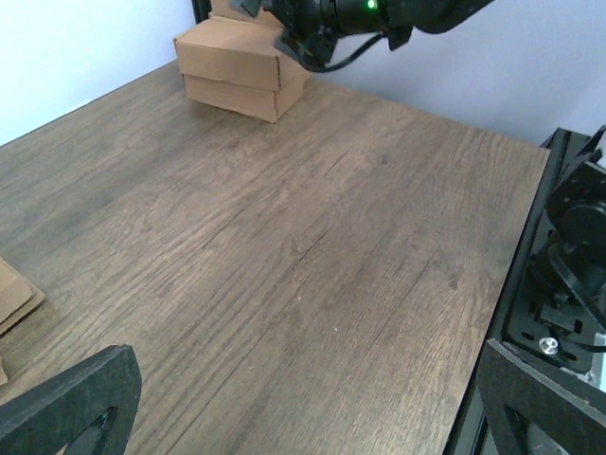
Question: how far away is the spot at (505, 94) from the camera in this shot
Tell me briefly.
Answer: Measured from the camera, the spot at (505, 94) is 0.588 metres away.

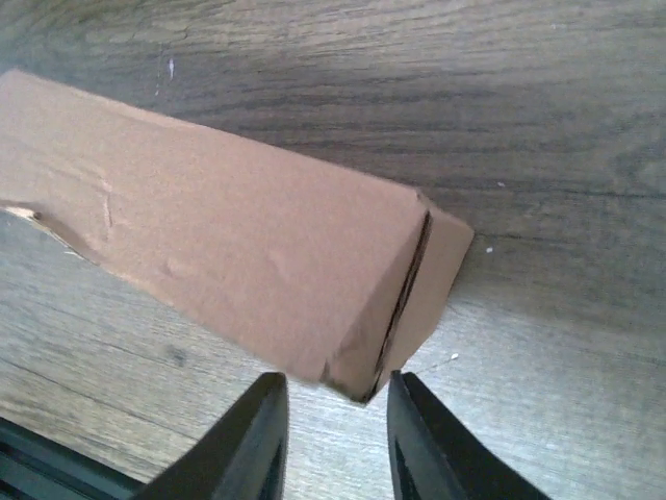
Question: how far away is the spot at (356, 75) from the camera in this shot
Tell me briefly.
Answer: Measured from the camera, the spot at (356, 75) is 0.198 metres away.

